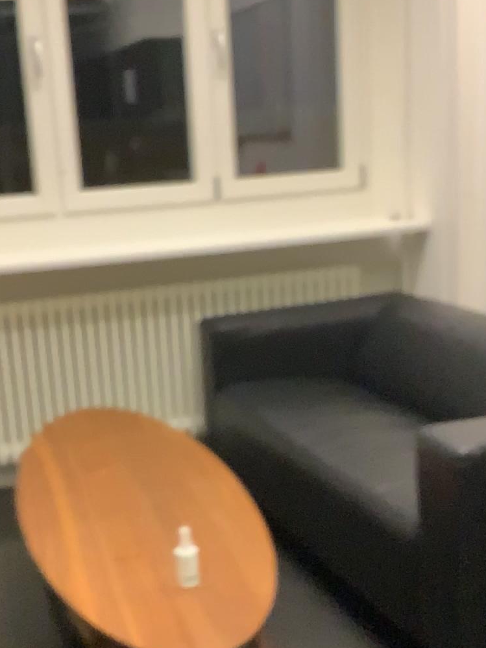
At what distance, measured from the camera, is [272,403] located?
141 inches

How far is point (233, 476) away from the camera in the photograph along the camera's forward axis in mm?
3510

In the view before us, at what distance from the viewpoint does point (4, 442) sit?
3.92m

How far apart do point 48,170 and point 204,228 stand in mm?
640

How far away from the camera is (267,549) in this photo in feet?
7.69

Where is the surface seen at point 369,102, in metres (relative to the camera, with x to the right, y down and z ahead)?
(0.51, -0.89, 4.28)

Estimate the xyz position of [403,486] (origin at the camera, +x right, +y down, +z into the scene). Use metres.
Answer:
(0.40, 0.40, 2.61)

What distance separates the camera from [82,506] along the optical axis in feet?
8.80

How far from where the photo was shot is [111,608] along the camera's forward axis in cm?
213

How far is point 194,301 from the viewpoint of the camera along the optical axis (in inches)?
160

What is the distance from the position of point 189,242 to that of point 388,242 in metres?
0.82

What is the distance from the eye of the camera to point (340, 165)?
171 inches

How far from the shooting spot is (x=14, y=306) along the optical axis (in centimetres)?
385

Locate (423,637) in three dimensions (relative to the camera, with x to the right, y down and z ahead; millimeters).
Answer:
(421, 733, 2461)
